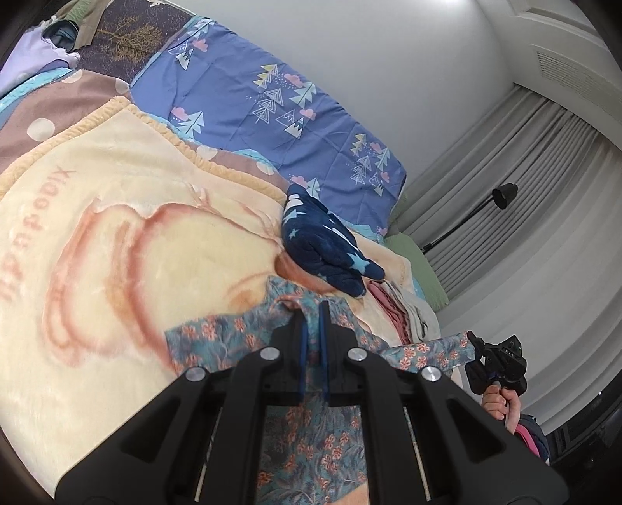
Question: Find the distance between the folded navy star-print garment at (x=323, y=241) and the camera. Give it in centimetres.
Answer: 45.2

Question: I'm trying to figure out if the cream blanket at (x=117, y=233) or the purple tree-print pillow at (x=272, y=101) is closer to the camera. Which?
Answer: cream blanket

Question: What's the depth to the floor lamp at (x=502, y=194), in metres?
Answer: 0.957

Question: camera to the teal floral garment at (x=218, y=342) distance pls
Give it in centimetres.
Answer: 22.4

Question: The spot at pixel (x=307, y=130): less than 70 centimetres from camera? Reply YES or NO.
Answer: NO

